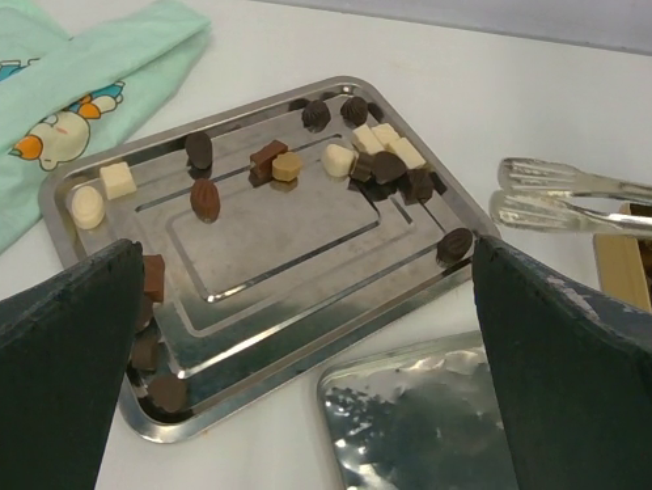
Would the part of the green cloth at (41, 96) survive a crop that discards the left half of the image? No
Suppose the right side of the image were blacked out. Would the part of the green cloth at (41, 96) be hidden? No
